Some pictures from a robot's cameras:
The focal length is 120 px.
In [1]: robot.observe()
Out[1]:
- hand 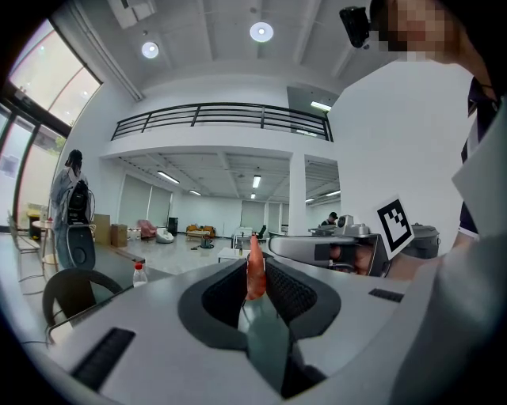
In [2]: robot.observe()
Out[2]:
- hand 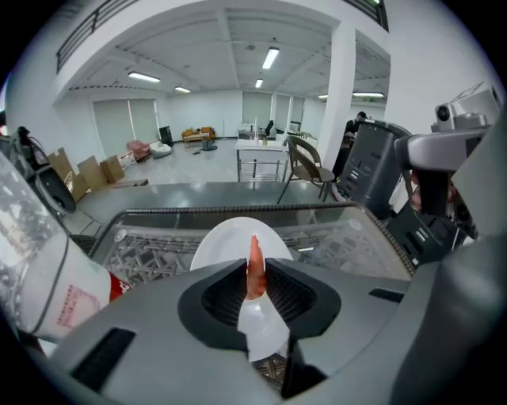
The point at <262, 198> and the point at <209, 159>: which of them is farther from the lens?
point at <209, 159>
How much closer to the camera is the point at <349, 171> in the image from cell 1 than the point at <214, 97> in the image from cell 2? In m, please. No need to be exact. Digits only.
2.6
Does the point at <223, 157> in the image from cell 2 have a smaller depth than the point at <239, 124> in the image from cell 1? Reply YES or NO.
NO
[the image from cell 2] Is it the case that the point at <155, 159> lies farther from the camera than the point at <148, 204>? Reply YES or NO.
YES
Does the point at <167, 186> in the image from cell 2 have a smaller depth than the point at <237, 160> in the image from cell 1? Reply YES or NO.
YES
